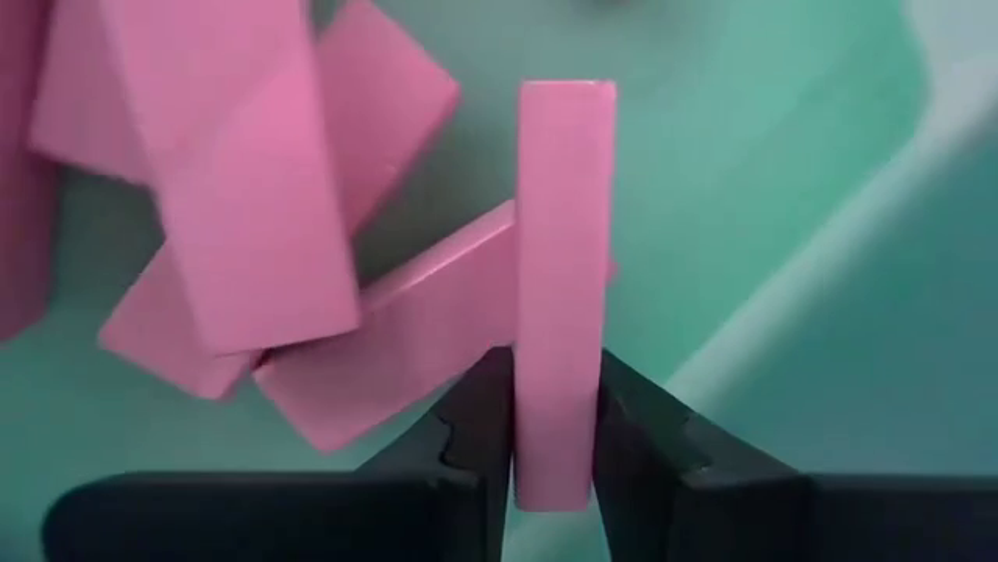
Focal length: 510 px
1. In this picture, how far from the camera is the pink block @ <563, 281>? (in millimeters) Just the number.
77
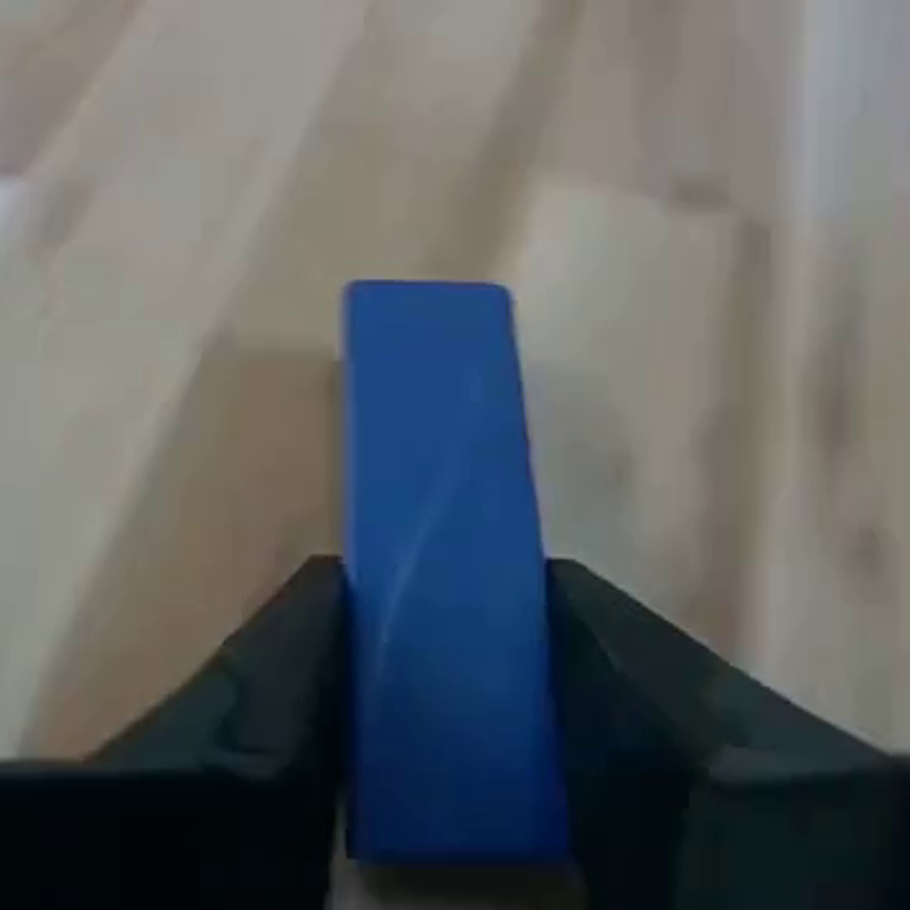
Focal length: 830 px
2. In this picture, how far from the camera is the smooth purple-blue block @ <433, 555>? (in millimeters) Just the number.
96
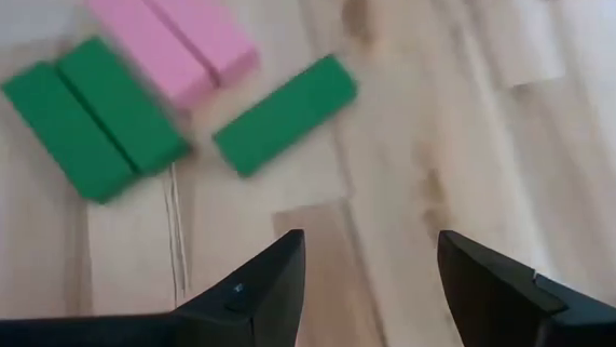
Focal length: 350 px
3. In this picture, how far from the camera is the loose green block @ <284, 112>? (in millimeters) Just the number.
171
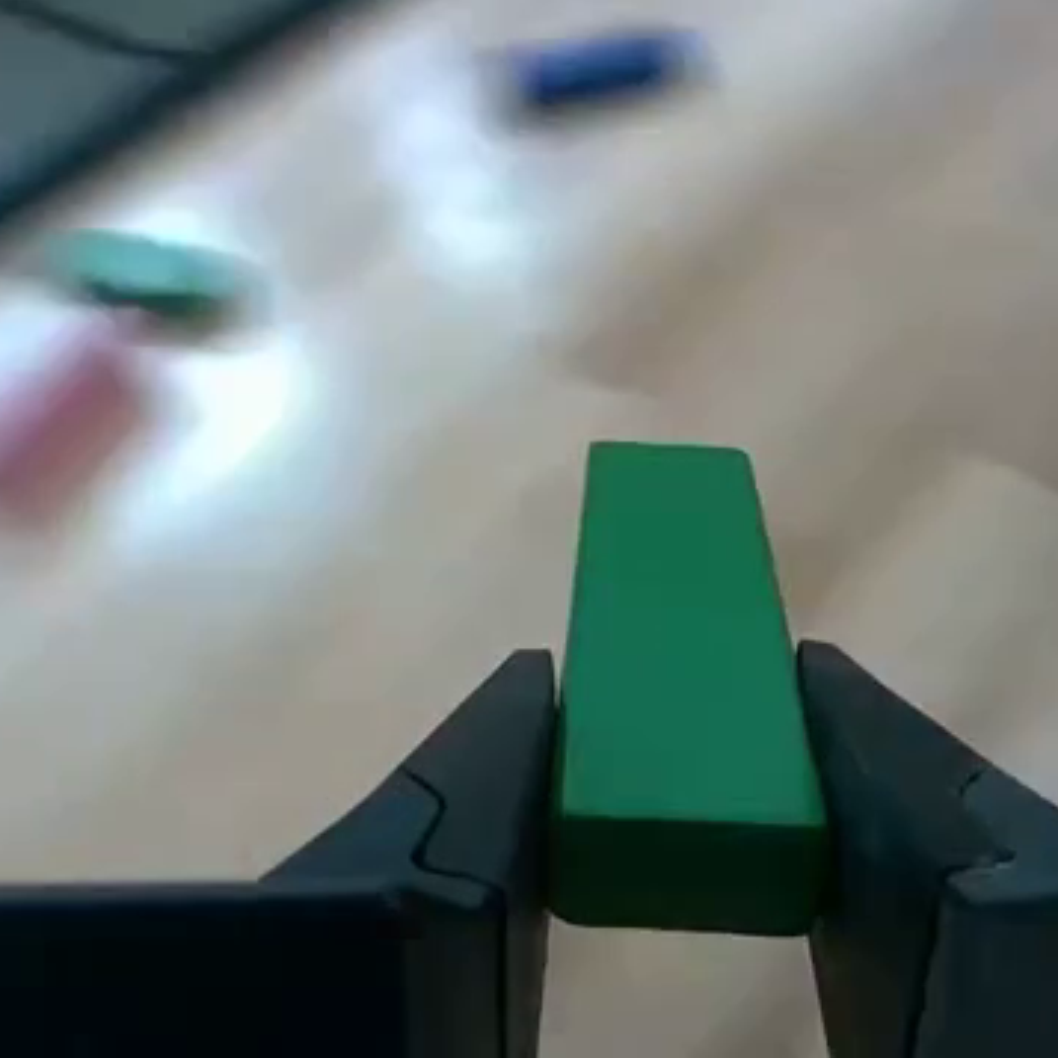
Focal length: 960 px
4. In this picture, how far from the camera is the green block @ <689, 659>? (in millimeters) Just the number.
98
